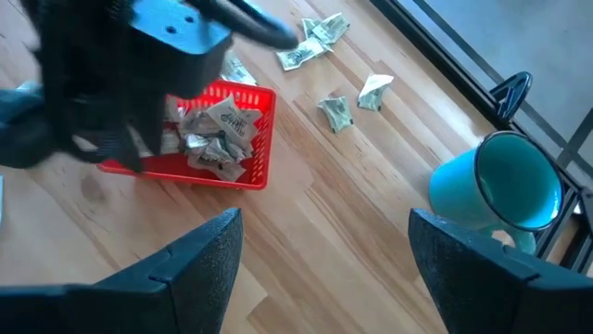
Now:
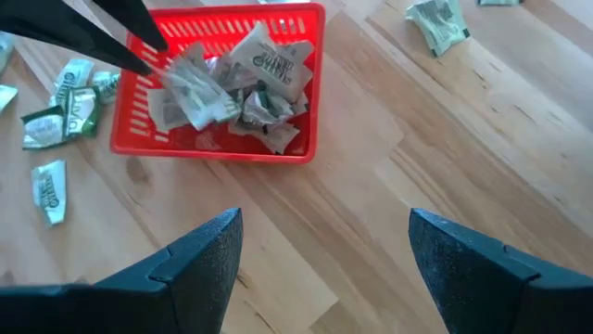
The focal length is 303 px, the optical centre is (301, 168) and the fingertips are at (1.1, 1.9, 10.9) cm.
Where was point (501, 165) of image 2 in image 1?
[369, 202]
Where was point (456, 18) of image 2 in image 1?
[346, 112]
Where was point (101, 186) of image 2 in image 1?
[48, 201]
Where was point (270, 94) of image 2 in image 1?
[228, 141]
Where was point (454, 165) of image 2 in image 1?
[343, 200]
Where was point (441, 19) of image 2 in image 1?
[338, 111]
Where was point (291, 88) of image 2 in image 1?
[243, 139]
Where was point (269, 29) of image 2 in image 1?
[234, 98]
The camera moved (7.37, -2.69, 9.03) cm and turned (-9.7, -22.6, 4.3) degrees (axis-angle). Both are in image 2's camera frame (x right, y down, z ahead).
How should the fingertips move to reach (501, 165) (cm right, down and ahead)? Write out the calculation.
In image 1: (369, 202)
Lens distortion: small
Without the rotation = (369, 202) rotated by (9.7, 22.6, -4.3) degrees = (516, 140)
Shift in y = 140 - 165 = -25 px
Pixels from centre = 140 - 168 = -28 px
Depth = (focal length * move down - pixels from centre * move ahead) / shift = (303 * (-2.69) - (-28) * 9.03) / (-25) = (-815.07 - (-252.84)) / (-25) = -562.23 / (-25) = 22.5 cm
Right of the camera ~ 15.1 cm
Down from the camera ~ -0.2 cm
From the fingertips = (right, down, depth) - fingertips = (15.1, -0.2, 22.5) - (1.1, 1.9, 10.9) = (14.0, -2.1, 11.6) cm
Between the fingers? no
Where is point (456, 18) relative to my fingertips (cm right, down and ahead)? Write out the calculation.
In image 1: (346, 112)
Lens distortion: small
Without the rotation = (346, 112) rotated by (9.7, 22.6, -4.3) degrees = (482, 33)
Shift in x = 482 - 456 = 26 px
Pixels from centre = 482 - 301 = 181 px
Depth = (focal length * move right - pixels from centre * move ahead) / shift = (303 * 7.37 - 181 * 9.03) / 26 = (2233.11 - 1634.43) / 26 = 598.68 / 26 = 23.0 cm
Right of the camera ~ 11.9 cm
Down from the camera ~ -11.5 cm
From the fingertips = (right, down, depth) - fingertips = (11.9, -11.5, 23.0) - (1.1, 1.9, 10.9) = (10.8, -13.4, 12.1) cm
Between the fingers? no
